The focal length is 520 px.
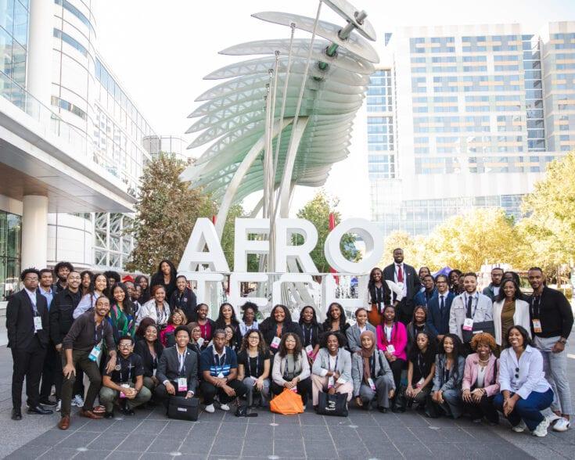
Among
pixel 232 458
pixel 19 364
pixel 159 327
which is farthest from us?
pixel 159 327

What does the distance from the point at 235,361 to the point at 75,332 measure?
6.99 ft

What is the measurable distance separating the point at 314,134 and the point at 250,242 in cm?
885

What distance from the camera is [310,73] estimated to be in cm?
1580

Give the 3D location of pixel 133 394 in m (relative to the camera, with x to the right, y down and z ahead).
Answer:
(-1.91, 2.04, 6.51)

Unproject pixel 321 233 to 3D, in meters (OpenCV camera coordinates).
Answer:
(2.38, 0.24, 36.34)

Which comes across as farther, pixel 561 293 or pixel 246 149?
pixel 246 149

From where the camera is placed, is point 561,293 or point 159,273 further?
point 159,273

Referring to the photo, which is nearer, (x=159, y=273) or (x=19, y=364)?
(x=19, y=364)

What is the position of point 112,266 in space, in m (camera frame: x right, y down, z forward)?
(-17.50, 3.63, 52.44)

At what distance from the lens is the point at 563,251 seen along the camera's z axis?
24.6 m

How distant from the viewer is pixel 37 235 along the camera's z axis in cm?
2386

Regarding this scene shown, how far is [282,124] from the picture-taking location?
16.0 meters

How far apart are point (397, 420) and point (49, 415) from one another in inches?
170

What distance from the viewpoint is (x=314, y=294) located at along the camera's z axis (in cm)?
1512

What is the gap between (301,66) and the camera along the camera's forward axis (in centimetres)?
1580

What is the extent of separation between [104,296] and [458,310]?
4752mm

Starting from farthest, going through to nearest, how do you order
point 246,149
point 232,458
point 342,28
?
point 246,149
point 342,28
point 232,458

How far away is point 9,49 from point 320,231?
70.4ft

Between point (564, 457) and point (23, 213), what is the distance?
24.6m

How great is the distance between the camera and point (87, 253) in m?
36.9

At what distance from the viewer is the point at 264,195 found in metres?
16.2

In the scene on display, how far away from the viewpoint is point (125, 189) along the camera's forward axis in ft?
90.2
